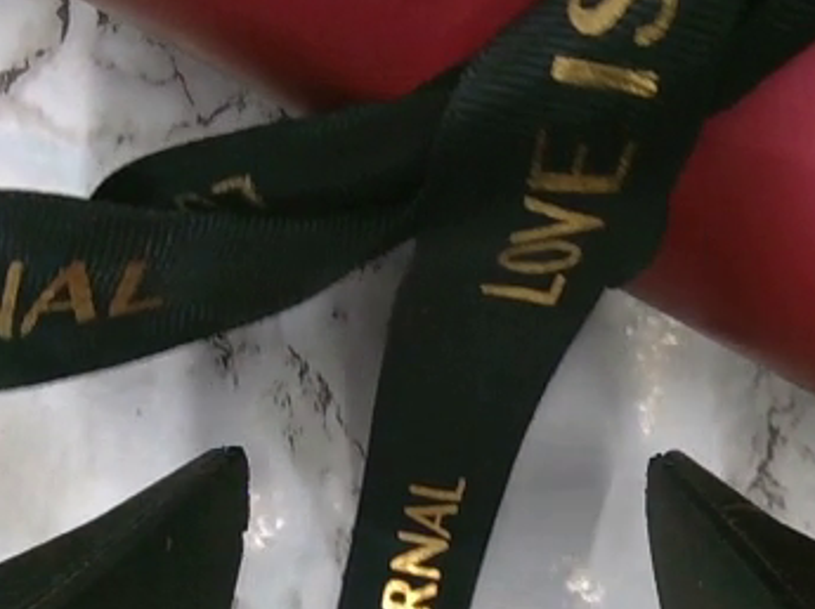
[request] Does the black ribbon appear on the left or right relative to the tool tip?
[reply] right
